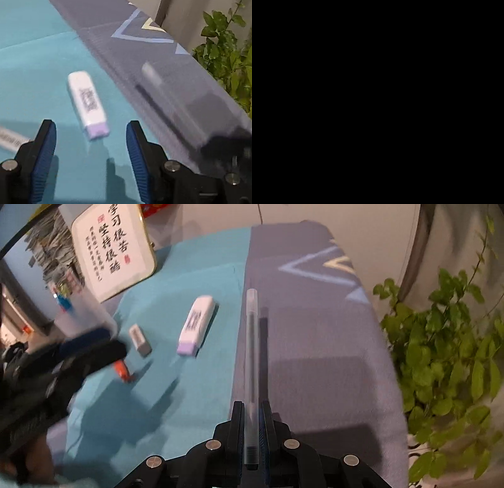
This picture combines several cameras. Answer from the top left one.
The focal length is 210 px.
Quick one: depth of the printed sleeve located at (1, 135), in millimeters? about 162 millimeters
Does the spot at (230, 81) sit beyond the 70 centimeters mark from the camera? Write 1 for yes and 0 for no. 0
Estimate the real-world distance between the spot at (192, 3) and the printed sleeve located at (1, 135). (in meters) about 0.864 meters
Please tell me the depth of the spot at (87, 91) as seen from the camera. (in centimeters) about 20.9 centimeters
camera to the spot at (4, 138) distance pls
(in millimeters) about 162 millimeters
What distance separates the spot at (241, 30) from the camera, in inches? about 23.2 inches
